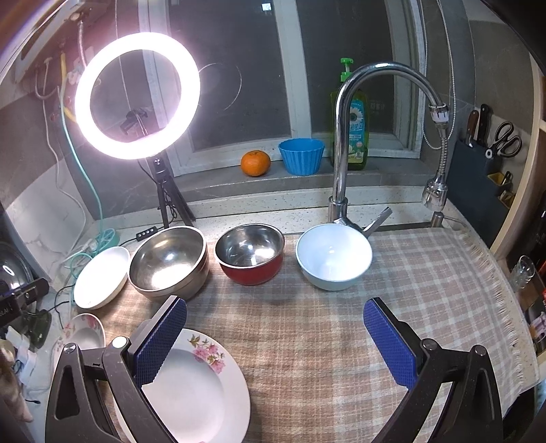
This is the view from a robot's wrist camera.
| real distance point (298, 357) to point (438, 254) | 32.4 cm. |
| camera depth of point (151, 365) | 6.6 cm. |
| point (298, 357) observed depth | 23.5 cm. |
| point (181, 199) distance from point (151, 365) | 45.9 cm. |
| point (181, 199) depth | 46.7 cm. |
